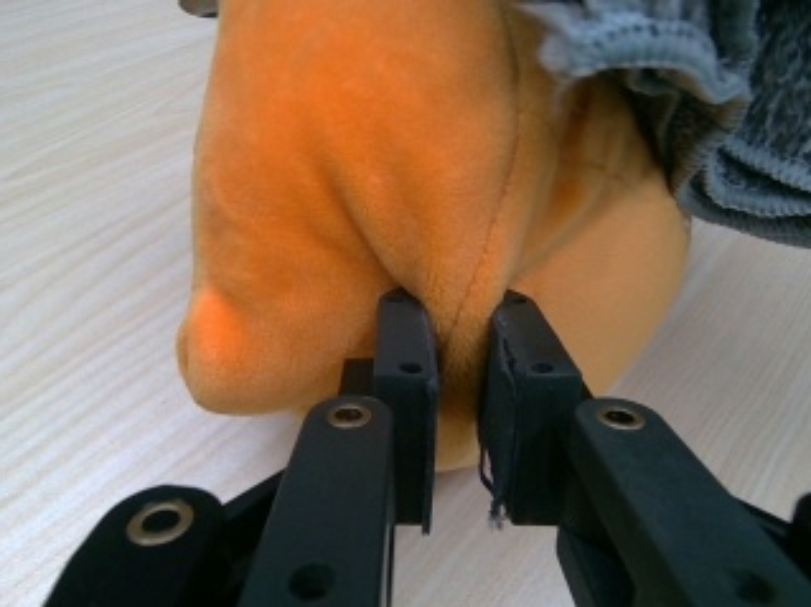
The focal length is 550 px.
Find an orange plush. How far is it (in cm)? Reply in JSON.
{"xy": [405, 166], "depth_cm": 11.3}
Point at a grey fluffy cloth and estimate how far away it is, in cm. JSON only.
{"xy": [774, 82], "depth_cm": 11.2}
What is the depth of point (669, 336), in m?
0.209
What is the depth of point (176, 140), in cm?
25.9
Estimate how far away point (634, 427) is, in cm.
7.0
